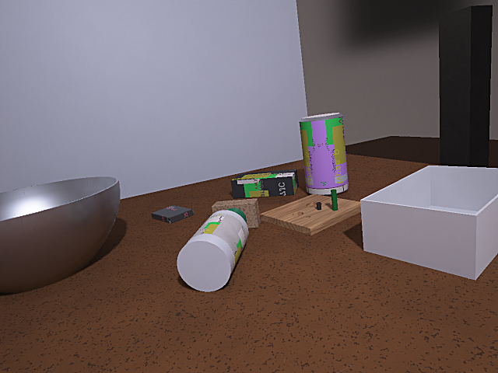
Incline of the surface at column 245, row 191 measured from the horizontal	90 degrees
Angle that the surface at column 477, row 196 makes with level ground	90 degrees
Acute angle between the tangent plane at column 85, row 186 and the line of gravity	8 degrees
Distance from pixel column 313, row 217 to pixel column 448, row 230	7 inches
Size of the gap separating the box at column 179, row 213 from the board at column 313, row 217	5 inches
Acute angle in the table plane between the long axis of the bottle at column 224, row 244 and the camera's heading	13 degrees
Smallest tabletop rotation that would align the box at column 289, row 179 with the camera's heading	72 degrees
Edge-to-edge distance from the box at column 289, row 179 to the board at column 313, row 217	2 inches
